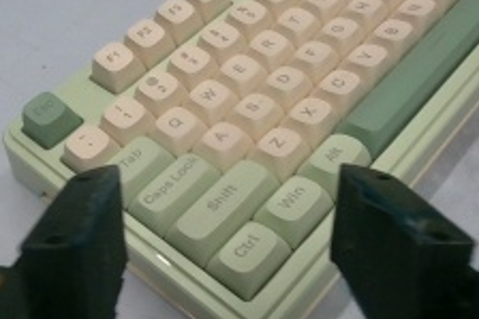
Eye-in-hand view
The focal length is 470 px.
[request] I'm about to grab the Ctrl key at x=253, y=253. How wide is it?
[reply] Maybe 2.1 centimetres.
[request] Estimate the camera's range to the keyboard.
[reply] Roughly 18.3 centimetres.
